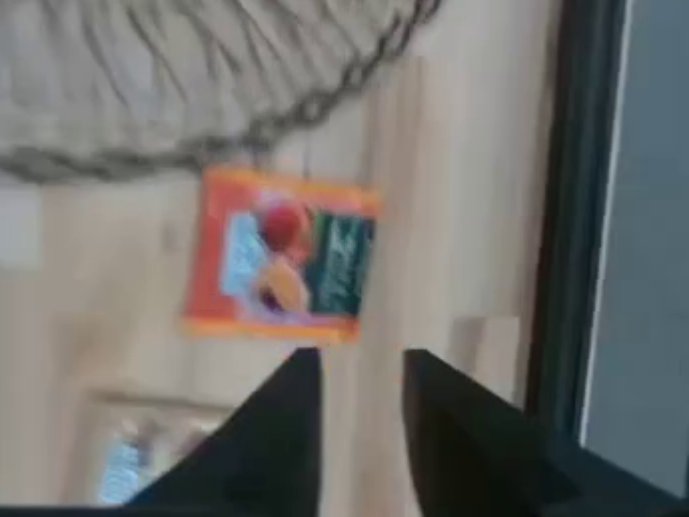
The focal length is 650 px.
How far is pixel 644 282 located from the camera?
1.51 m

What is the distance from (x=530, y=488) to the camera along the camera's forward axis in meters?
0.06

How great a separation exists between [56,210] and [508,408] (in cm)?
18.3

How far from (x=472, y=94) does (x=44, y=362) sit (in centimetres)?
20.3

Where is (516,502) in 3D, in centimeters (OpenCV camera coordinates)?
(1.6, 2.3, 6.4)

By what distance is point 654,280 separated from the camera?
1521mm

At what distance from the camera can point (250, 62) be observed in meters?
0.24

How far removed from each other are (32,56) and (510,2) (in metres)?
0.20

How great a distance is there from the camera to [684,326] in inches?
62.49

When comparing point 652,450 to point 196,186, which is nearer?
point 196,186

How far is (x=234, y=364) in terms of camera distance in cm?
25.4

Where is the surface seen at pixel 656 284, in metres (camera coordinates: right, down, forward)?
(0.705, 0.059, 1.526)

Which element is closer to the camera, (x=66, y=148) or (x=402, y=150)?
(x=66, y=148)

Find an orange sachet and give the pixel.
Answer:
(282,254)

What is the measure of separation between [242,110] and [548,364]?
19.0cm

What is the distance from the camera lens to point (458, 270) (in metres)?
0.29

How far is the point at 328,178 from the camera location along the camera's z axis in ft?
0.86

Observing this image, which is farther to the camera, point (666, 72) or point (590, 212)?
point (666, 72)
